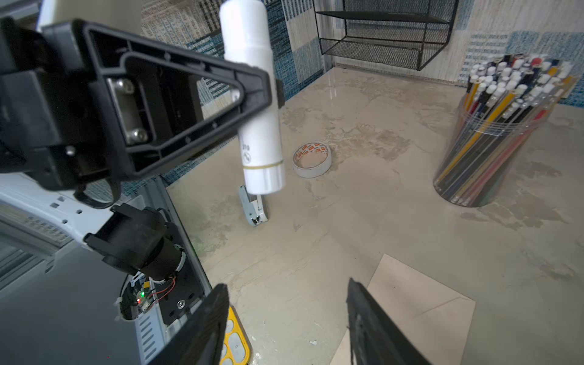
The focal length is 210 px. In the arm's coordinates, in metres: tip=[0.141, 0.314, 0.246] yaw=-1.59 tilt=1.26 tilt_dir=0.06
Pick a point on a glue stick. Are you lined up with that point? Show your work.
Glue stick: pixel (255, 126)
Where the gripper would land if lowered vertically: (336, 360)
Gap right in the picture ≈ -0.003 m
Gap up in the picture ≈ 0.064 m
Picture right, in the arm's axes = (cos(yaw), sin(yaw)) = (cos(-1.59), sin(-1.59)) = (-0.019, -1.000)
Picture up, in the arm's axes = (-sin(yaw), cos(yaw)) = (1.000, -0.019)
Move = gap right × picture right + gap up × picture up = -0.003 × (-0.019, -1.000) + 0.064 × (1.000, -0.019) = (0.064, 0.002) m
Target = tip + move = (0.141, 0.314) + (0.064, 0.002) = (0.205, 0.316) m
Distance to move = √(0.064² + 0.002²) = 0.064 m
Lined up (within 0.02 m)? 0.064 ≥ 0.02, so no
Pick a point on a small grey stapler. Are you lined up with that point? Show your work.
Small grey stapler: pixel (254, 208)
Where the gripper would land if lowered vertically: (336, 360)
Gap right in the picture ≈ -0.118 m
Gap up in the picture ≈ 0.220 m
Picture right, in the arm's axes = (cos(yaw), sin(yaw)) = (cos(-1.59), sin(-1.59)) = (-0.019, -1.000)
Picture up, in the arm's axes = (-sin(yaw), cos(yaw)) = (1.000, -0.019)
Move = gap right × picture right + gap up × picture up = -0.118 × (-0.019, -1.000) + 0.220 × (1.000, -0.019) = (0.222, 0.114) m
Target = tip + move = (0.141, 0.314) + (0.222, 0.114) = (0.363, 0.428) m
Distance to move = √(0.222² + 0.114²) = 0.250 m
Lined up (within 0.02 m)? 0.250 ≥ 0.02, so no
